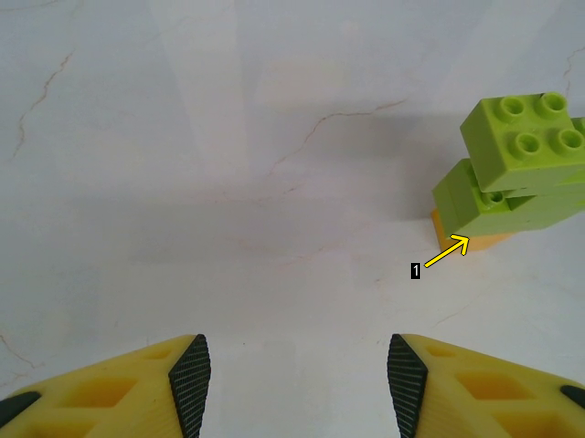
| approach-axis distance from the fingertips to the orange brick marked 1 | 11.8 cm |
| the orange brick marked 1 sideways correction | Right: 10.1 cm |
